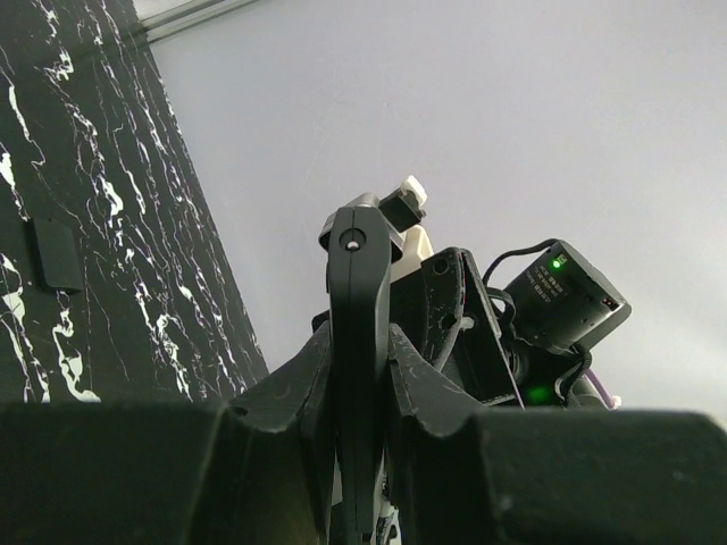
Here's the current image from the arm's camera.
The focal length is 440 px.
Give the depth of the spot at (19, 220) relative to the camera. I'd say 324 mm.
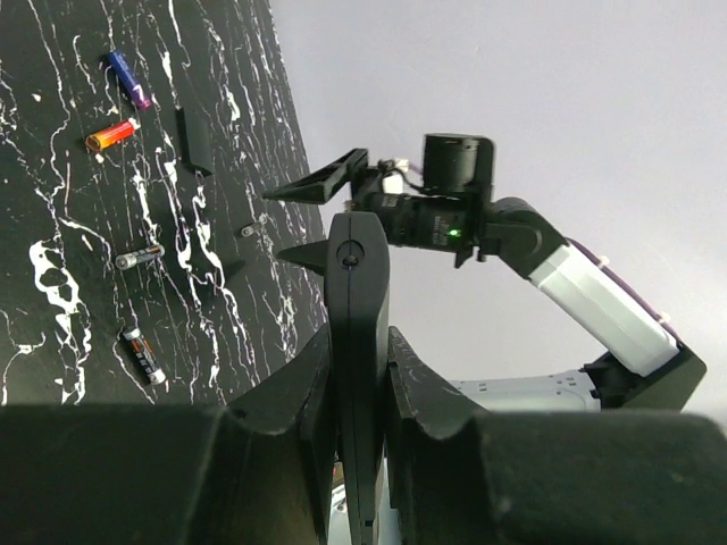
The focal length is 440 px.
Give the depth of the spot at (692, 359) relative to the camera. I'd say 455 mm.
